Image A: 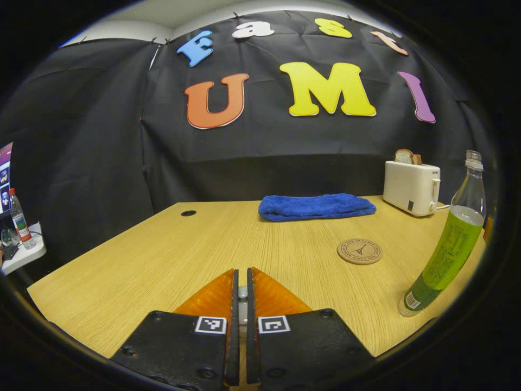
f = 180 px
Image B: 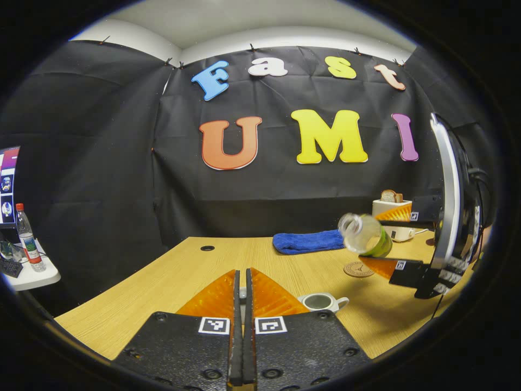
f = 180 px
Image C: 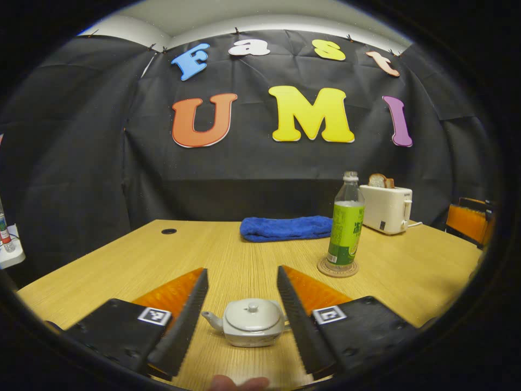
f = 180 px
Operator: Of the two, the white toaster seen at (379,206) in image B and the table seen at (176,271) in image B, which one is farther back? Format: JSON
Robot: {"answer": "white toaster"}
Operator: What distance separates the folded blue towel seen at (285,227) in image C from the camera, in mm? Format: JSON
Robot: {"answer_mm": 498}
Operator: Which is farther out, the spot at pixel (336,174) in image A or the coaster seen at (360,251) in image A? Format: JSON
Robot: {"answer": "spot at pixel (336,174) in image A"}
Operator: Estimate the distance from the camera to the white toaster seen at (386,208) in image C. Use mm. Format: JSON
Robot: {"answer_mm": 418}
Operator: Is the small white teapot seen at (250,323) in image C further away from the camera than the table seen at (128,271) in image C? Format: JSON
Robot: {"answer": false}
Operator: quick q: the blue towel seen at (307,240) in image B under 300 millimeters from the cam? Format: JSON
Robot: {"answer": false}
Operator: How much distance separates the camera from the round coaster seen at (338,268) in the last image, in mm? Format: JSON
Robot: {"answer_mm": 272}
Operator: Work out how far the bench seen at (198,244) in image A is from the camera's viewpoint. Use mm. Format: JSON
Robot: {"answer_mm": 328}
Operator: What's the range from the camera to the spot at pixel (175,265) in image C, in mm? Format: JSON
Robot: {"answer_mm": 291}
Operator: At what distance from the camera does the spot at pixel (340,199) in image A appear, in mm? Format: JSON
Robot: {"answer_mm": 472}
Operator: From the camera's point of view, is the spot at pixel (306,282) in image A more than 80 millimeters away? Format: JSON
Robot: {"answer": true}
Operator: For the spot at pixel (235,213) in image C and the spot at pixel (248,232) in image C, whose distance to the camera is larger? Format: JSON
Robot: {"answer": "spot at pixel (235,213) in image C"}
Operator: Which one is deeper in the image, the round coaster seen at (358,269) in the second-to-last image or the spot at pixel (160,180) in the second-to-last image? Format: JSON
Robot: {"answer": "spot at pixel (160,180) in the second-to-last image"}
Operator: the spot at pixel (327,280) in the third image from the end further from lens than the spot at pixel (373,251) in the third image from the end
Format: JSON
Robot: {"answer": false}
